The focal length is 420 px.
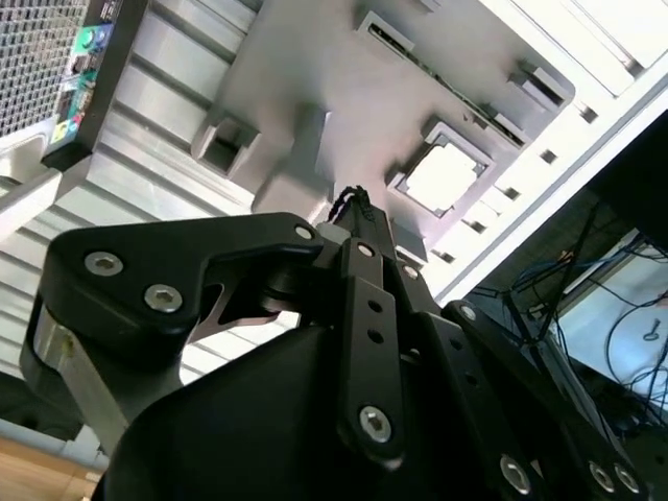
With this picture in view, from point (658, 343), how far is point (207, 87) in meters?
1.65

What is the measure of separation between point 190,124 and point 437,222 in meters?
0.22

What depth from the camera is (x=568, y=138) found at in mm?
318

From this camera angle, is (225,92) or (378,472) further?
(225,92)

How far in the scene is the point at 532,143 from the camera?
321 mm

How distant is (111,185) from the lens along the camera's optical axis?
34.7 cm

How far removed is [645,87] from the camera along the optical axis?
297 millimetres

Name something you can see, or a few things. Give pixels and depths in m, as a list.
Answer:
- cpu (438, 175): 0.314 m
- holder (304, 73): 0.293 m

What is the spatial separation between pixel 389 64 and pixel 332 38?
43 millimetres

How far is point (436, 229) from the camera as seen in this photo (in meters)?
0.36

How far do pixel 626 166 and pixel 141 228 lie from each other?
138.7cm

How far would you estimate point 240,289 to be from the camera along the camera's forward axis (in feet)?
0.35

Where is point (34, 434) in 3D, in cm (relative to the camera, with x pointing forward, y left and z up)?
(83.9, 61.1, -38.5)

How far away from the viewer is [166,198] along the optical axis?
1.159 ft

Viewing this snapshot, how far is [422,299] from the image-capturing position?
0.12 meters

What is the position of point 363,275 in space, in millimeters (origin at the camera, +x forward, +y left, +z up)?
(110, -8, -7)

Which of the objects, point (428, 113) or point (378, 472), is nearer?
point (378, 472)

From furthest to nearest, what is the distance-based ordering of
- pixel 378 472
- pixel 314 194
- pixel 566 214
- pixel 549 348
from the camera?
pixel 566 214, pixel 549 348, pixel 314 194, pixel 378 472
